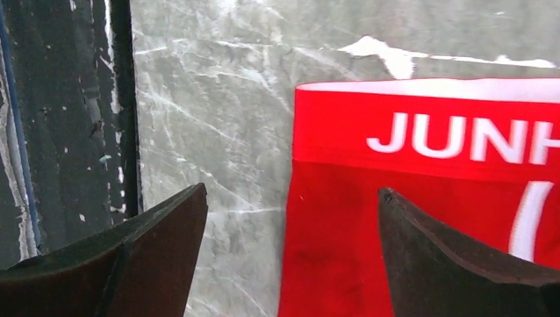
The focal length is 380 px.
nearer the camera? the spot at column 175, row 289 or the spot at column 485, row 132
Closer: the spot at column 175, row 289

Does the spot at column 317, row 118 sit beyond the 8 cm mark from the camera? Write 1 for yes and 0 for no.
1

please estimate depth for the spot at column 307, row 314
The depth is 20.8 cm.

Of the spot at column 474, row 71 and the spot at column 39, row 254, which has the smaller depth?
The spot at column 474, row 71 is closer to the camera.

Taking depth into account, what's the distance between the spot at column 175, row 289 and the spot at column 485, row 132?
Somewhere around 13.6 cm.

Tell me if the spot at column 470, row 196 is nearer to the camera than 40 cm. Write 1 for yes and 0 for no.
1

